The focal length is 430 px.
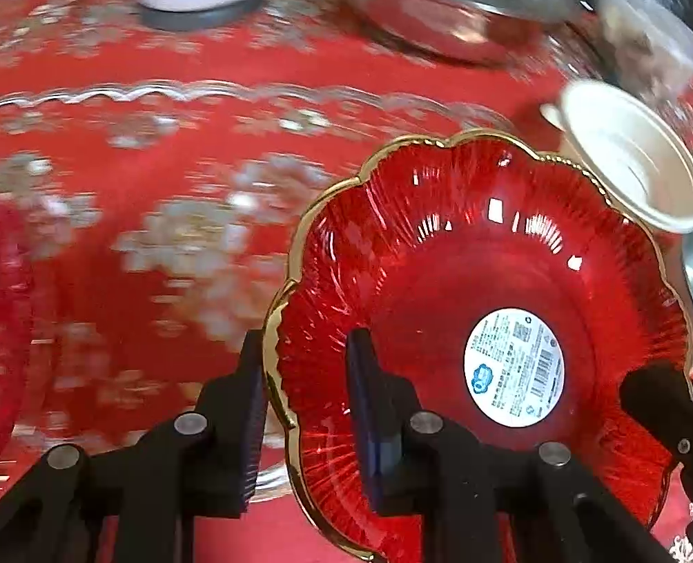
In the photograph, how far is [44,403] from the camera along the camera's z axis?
18.1 cm

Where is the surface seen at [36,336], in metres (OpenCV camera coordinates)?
(-0.174, 0.037, 0.194)

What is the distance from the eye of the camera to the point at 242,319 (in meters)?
0.218

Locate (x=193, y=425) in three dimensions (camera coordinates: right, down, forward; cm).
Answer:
(-3.0, 2.9, 7.8)

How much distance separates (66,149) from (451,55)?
32.4 cm

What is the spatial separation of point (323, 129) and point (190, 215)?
0.111 meters

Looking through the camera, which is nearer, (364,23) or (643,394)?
(643,394)

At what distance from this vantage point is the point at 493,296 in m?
0.151

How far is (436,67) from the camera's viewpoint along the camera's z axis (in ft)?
1.097

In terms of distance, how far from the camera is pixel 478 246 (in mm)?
157

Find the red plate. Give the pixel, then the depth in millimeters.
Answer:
(437,250), 153 millimeters

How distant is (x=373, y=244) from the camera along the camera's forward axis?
0.457 ft

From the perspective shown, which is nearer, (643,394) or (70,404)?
(643,394)

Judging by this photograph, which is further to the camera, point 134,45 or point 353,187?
point 134,45

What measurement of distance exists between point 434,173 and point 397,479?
0.343 ft

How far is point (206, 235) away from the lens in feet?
0.775

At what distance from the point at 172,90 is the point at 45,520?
0.315 meters

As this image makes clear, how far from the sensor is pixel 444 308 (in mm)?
147

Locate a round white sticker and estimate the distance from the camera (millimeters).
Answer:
(515, 367), 140 millimeters
